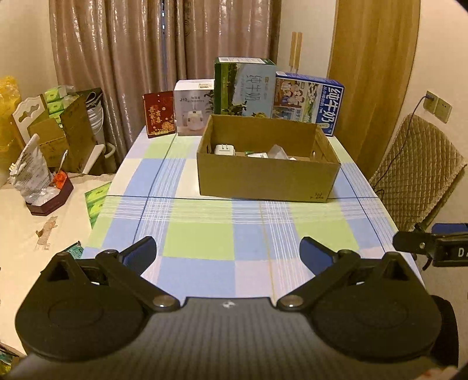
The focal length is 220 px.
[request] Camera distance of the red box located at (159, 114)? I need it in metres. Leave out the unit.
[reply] 0.716
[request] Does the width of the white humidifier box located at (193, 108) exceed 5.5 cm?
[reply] yes
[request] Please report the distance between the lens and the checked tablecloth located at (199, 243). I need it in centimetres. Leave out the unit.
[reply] 44.8
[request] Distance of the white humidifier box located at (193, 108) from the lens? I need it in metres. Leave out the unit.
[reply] 0.708
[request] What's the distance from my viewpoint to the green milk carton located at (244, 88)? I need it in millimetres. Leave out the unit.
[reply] 669
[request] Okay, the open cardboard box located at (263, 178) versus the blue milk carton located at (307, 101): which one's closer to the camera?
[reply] open cardboard box
